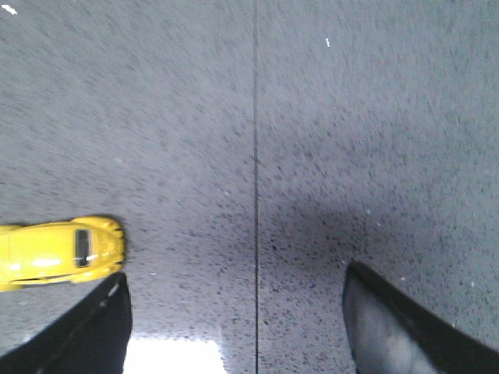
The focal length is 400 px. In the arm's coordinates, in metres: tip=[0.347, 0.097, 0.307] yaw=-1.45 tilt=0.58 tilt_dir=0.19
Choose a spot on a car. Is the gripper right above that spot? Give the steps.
Car: at (80, 250)
Spot straight below the gripper: (254, 286)
Offset right in the image ≈ -0.118 m
Offset up in the image ≈ 0.026 m
Image right, in the arm's axes = (cos(yaw), sin(yaw)) = (cos(-1.45), sin(-1.45)) = (0.121, -0.993)
Image up, in the arm's axes = (-sin(yaw), cos(yaw)) = (0.993, 0.121)
Move = offset right × image right + offset up × image up = -0.118 × (0.121, -0.993) + 0.026 × (0.993, 0.121) = (0.012, 0.120) m
Goal = tip + move = (0.347, 0.097) + (0.012, 0.120) = (0.359, 0.217) m
Length of the move = √(0.012² + 0.120²) = 0.121 m
Lined up (within 0.02 m)? 0.121 ≥ 0.02, so no
